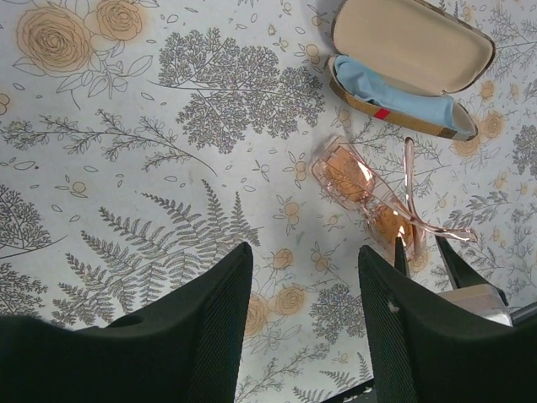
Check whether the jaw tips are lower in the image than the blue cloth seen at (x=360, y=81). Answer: yes
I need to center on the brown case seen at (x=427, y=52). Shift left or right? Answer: right
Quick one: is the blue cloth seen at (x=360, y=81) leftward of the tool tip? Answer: no
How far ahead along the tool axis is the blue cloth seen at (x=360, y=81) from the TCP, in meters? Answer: 0.182m
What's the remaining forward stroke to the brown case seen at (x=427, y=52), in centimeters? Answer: 23.6cm
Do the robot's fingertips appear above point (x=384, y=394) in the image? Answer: yes
